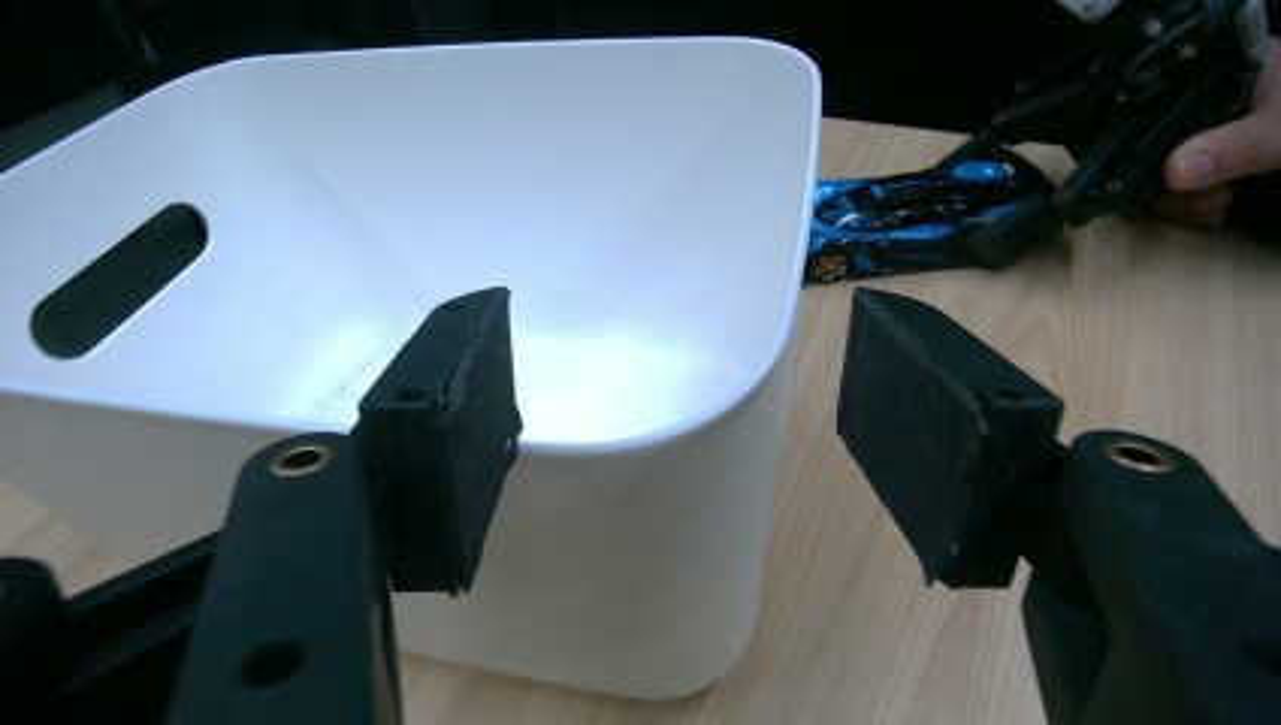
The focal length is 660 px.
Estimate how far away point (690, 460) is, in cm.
11.4
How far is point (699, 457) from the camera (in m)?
0.115
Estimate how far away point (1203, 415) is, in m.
0.276
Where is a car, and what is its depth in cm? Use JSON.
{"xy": [892, 225], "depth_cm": 34.4}
